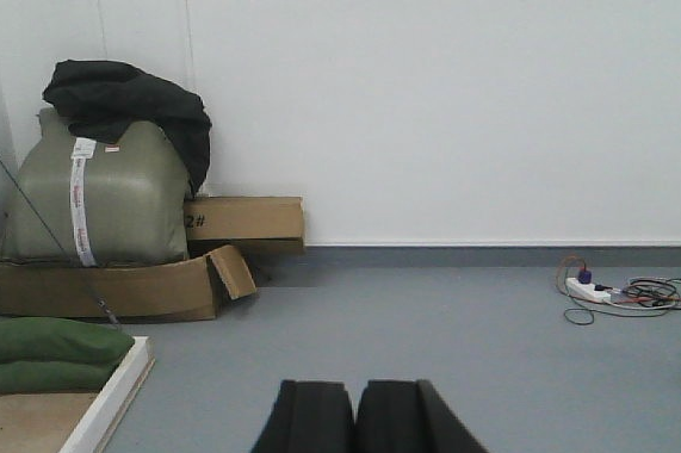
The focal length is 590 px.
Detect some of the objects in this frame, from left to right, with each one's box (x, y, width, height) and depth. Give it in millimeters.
1. black cloth: [43, 60, 168, 133], 2170 mm
2. cardboard box: [184, 197, 120, 57], 2365 mm
3. white power strip: [567, 278, 44, 26], 2419 mm

